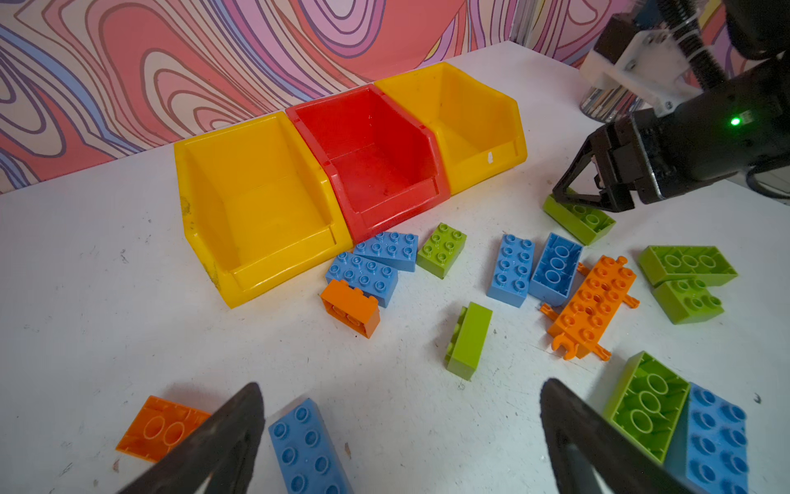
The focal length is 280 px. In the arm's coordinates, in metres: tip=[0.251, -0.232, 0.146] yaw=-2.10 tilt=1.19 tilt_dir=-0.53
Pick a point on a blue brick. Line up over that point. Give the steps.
Blue brick: pixel (311, 467)
Where the gripper would land: (395, 452)
Error right in the picture: about -0.054 m
Error up in the picture: about -0.009 m
Picture right, in the arm's axes = (cos(yaw), sin(yaw)) = (cos(-2.10), sin(-2.10)) = (-0.505, -0.863)
Picture up, in the arm's axes = (-sin(yaw), cos(yaw)) = (0.863, -0.505)
Move = error right * picture right + error up * picture up = -0.054 * (-0.505, -0.863) + (-0.009) * (0.863, -0.505) = (0.020, 0.051) m
Target = tip + move = (0.251, -0.232) + (0.020, 0.051) = (0.271, -0.181) m
Length of the move = sqrt(0.020^2 + 0.051^2) = 0.055 m
Lined up to begin with (within 0.02 m)? 0.055 >= 0.02, so no
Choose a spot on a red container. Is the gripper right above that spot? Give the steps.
Red container: pixel (374, 150)
Where the gripper would land: (395, 452)
Error right in the picture: about -0.031 m
Error up in the picture: about 0.340 m
Picture right, in the arm's axes = (cos(yaw), sin(yaw)) = (cos(-2.10), sin(-2.10)) = (-0.505, -0.863)
Picture up, in the arm's axes = (-sin(yaw), cos(yaw)) = (0.863, -0.505)
Move = error right * picture right + error up * picture up = -0.031 * (-0.505, -0.863) + 0.340 * (0.863, -0.505) = (0.309, -0.145) m
Target = tip + move = (0.251, -0.232) + (0.309, -0.145) = (0.560, -0.377) m
Length of the move = sqrt(0.309^2 + (-0.145)^2) = 0.341 m
Lined up (within 0.02 m)? 0.341 >= 0.02, so no
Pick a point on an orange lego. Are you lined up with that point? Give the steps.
Orange lego: pixel (577, 330)
Where the gripper would land: (395, 452)
Error right in the picture: about 0.151 m
Error up in the picture: about 0.075 m
Picture right, in the arm's axes = (cos(yaw), sin(yaw)) = (cos(-2.10), sin(-2.10)) = (-0.505, -0.863)
Picture up, in the arm's axes = (-sin(yaw), cos(yaw)) = (0.863, -0.505)
Move = error right * picture right + error up * picture up = 0.151 * (-0.505, -0.863) + 0.075 * (0.863, -0.505) = (-0.012, -0.168) m
Target = tip + move = (0.251, -0.232) + (-0.012, -0.168) = (0.239, -0.400) m
Length of the move = sqrt((-0.012)^2 + (-0.168)^2) = 0.168 m
Lined up (within 0.02 m)? 0.168 >= 0.02, so no
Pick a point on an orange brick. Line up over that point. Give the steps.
Orange brick: pixel (352, 307)
Where the gripper would land: (395, 452)
Error right in the picture: about -0.036 m
Error up in the picture: about 0.090 m
Picture right, in the arm's axes = (cos(yaw), sin(yaw)) = (cos(-2.10), sin(-2.10)) = (-0.505, -0.863)
Picture up, in the arm's axes = (-sin(yaw), cos(yaw)) = (0.863, -0.505)
Move = error right * picture right + error up * picture up = -0.036 * (-0.505, -0.863) + 0.090 * (0.863, -0.505) = (0.096, -0.014) m
Target = tip + move = (0.251, -0.232) + (0.096, -0.014) = (0.347, -0.246) m
Length of the move = sqrt(0.096^2 + (-0.014)^2) = 0.097 m
Lined up to begin with (within 0.02 m)? 0.097 >= 0.02, so no
